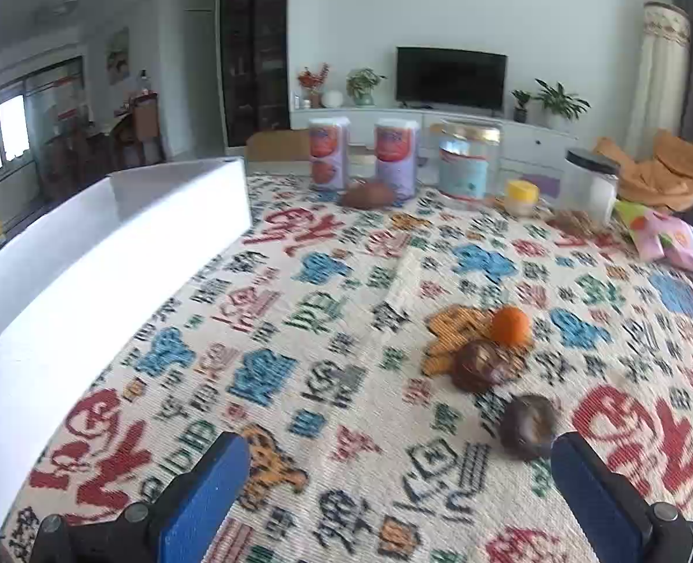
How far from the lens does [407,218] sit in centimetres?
43.3

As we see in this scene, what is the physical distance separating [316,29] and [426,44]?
95.8cm

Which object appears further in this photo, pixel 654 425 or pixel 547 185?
pixel 547 185

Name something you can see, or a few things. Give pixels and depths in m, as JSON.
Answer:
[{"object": "white box", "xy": [101, 258], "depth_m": 0.256}]

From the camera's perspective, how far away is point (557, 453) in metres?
0.09

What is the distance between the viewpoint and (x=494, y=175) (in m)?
0.45

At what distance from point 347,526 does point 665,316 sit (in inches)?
13.65

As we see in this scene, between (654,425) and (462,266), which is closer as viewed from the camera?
(654,425)

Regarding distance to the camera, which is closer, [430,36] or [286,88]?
[430,36]

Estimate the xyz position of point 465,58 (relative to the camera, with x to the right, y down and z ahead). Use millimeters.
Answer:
(829, -1765, 2278)

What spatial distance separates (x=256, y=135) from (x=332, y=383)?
301.3 centimetres

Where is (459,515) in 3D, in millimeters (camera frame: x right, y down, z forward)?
(52, 112, 139)

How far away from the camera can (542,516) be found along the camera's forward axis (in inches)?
5.09

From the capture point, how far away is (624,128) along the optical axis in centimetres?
197.7

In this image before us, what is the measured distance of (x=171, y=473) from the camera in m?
0.17

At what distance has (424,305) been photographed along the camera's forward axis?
0.28 meters

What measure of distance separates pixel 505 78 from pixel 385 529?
2950 mm

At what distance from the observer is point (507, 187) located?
0.47 metres
